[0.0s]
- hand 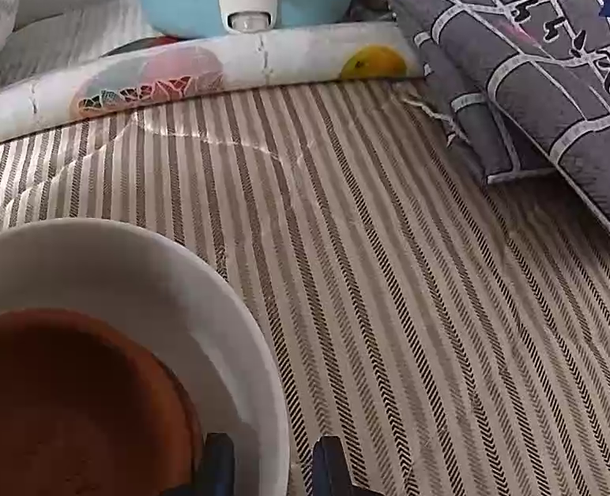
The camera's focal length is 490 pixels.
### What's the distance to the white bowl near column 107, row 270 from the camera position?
5.1 inches.

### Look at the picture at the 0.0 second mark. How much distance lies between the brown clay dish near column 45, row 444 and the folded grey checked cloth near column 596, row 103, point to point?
10.5 inches.

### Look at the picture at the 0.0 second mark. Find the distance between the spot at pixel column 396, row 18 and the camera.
9.9 inches.

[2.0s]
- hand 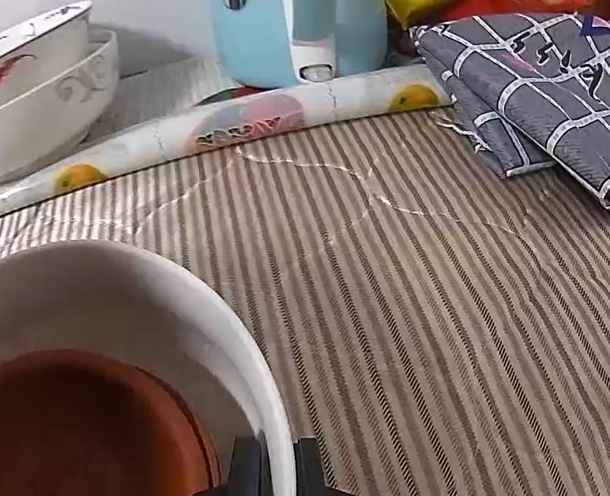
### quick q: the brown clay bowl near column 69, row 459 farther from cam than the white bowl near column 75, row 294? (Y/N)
N.

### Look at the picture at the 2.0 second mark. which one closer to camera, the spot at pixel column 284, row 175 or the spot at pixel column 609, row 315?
The spot at pixel column 609, row 315.

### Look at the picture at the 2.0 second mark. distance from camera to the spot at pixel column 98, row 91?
12.9 inches.

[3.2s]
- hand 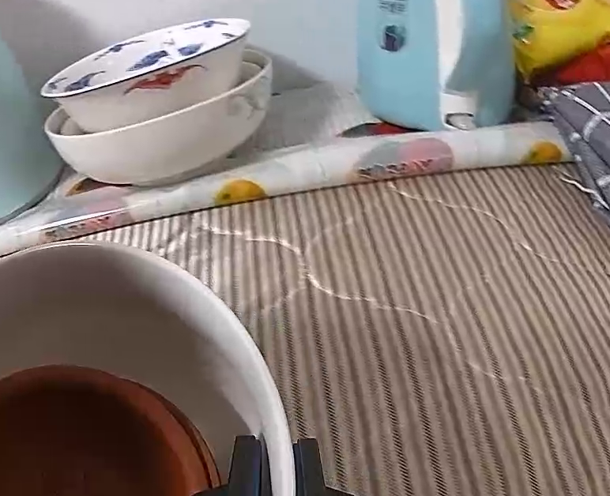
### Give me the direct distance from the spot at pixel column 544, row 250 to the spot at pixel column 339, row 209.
5.9 inches.

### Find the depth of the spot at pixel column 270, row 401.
3.8 inches.

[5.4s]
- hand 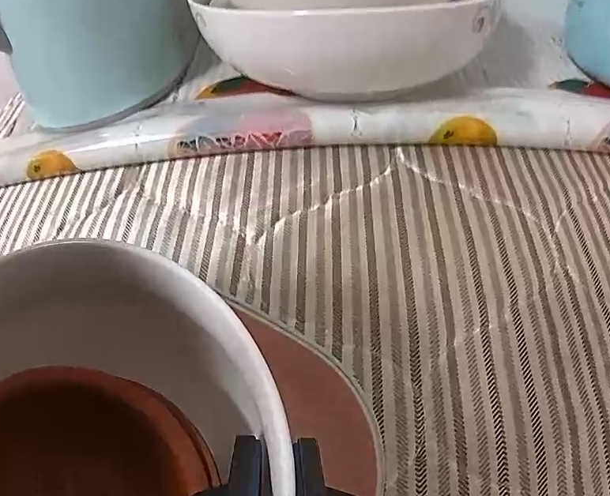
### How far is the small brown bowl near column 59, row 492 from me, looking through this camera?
4.0 inches.

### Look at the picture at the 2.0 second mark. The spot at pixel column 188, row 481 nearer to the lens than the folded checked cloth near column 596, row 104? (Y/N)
Y.

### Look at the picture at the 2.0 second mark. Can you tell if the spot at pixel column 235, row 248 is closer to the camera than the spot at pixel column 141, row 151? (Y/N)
Y.

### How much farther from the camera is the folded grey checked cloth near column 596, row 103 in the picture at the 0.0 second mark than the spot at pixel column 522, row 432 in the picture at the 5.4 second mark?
1.7 inches.

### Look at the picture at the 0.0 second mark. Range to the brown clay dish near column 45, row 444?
4.2 inches.

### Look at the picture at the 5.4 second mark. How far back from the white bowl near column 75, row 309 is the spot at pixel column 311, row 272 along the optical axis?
3.4 inches.

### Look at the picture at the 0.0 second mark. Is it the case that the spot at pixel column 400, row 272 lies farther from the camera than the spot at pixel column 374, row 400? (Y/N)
Y.

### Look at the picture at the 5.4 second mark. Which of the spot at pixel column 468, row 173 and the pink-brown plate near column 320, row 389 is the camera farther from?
The spot at pixel column 468, row 173.

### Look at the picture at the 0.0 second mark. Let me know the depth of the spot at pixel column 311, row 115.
9.9 inches.

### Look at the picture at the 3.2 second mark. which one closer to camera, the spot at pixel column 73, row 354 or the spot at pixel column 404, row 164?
The spot at pixel column 73, row 354.

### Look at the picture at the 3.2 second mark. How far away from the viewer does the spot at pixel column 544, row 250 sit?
12.2 inches.

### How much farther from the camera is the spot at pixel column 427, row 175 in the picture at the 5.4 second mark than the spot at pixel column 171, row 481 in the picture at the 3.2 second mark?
5.9 inches.

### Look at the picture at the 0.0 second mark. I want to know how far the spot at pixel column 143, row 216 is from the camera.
8.0 inches.

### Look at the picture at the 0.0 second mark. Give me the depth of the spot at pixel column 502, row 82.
7.8 inches.

